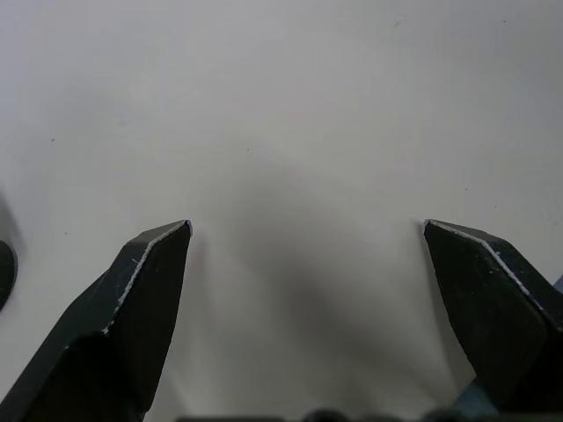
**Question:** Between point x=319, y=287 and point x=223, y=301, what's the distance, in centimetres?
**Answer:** Best guess: 3 centimetres.

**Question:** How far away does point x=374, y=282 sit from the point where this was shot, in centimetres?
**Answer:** It's about 10 centimetres away.

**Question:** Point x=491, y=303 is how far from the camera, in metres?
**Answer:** 0.07 metres or so.

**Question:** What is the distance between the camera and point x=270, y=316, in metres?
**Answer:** 0.11 metres from the camera.

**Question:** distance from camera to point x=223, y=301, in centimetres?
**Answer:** Point x=223, y=301 sits about 11 centimetres away.

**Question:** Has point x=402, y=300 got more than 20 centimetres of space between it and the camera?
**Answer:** No

